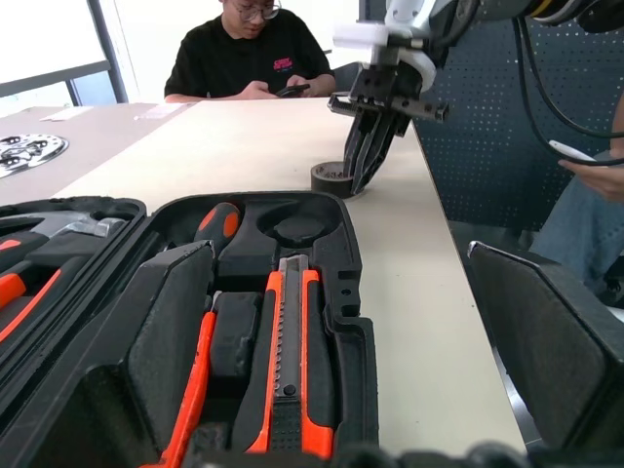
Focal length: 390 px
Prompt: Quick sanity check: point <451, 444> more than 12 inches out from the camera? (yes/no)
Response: No.

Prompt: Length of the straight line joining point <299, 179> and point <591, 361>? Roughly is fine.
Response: Approximately 31 centimetres.

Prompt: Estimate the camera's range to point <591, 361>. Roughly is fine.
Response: Approximately 6 centimetres.

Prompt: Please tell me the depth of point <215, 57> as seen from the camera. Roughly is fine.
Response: Approximately 111 centimetres.

